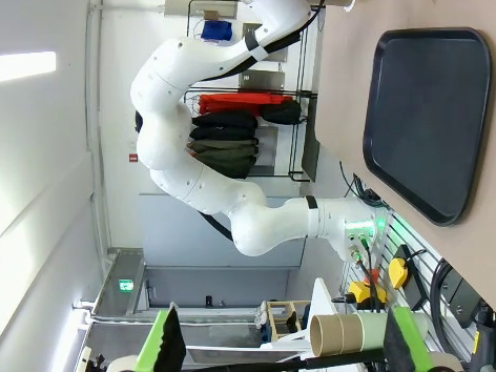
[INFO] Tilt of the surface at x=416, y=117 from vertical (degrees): 90
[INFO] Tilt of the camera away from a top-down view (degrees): 84
